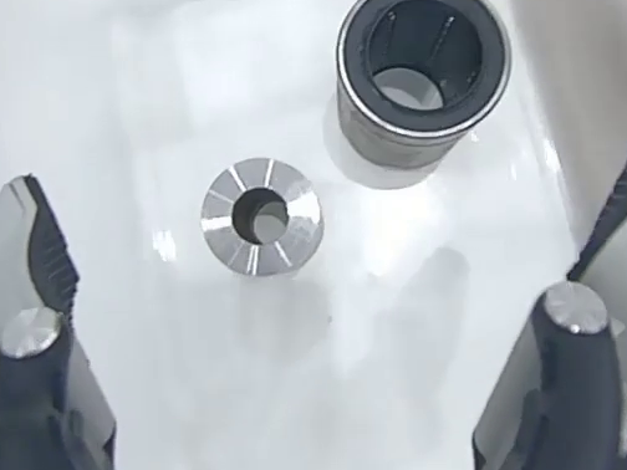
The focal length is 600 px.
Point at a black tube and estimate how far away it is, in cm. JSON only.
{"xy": [409, 131], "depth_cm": 17.1}
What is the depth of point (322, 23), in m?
0.25
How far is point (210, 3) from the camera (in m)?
0.25
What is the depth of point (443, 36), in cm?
19.8
